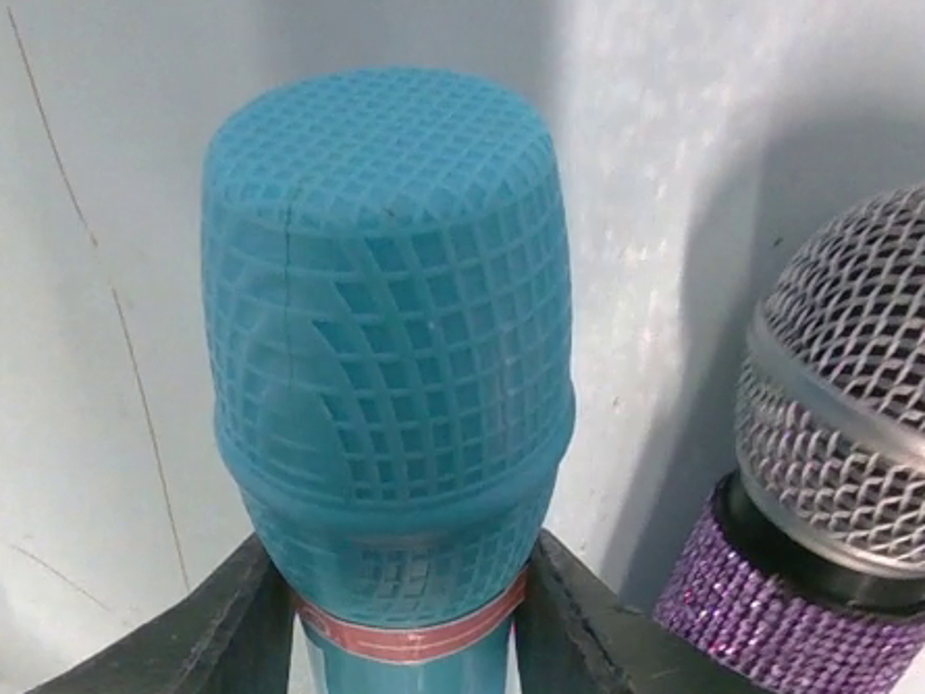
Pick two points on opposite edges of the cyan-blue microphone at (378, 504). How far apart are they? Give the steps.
Actual size ≈ 3.6 cm
Endpoints: (250, 511), (549, 496)
Size in the image = √((549 − 250)² + (511 − 496)²) = 299 px
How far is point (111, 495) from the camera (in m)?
0.185
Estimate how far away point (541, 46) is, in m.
0.135
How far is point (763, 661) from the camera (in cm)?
14.6
